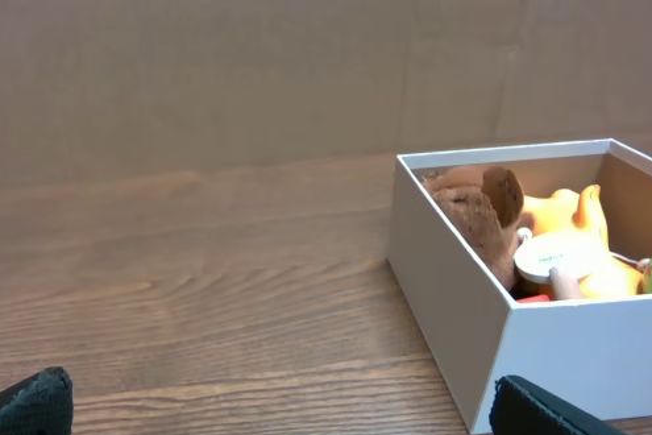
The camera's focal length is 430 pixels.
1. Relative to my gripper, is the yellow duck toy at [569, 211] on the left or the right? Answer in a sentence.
Aligning the TCP with the yellow duck toy at [569, 211] requires a shift to the right.
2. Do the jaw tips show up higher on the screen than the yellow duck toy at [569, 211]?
No.
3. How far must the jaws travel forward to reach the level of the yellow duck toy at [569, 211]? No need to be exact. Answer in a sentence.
Looking down the gripper's axis, the fingertips are behind the yellow duck toy at [569, 211] by 240 mm.
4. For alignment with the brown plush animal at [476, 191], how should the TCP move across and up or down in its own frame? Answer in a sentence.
The sideways and vertical offset from the gripper's axis to the brown plush animal at [476, 191] is 127 mm right and 25 mm down.
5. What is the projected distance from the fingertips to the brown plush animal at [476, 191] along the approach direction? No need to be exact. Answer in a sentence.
Along the tool axis, the brown plush animal at [476, 191] sits beyond the tool tip by 199 mm.
